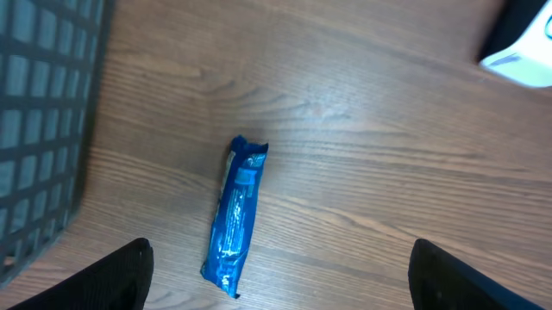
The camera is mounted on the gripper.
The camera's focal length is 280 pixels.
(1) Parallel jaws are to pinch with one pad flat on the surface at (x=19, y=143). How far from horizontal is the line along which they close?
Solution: around 6 deg
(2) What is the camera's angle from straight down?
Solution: around 9 deg
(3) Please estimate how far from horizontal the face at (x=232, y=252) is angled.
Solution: around 7 deg
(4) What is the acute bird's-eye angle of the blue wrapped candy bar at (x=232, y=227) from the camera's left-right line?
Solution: around 77 deg
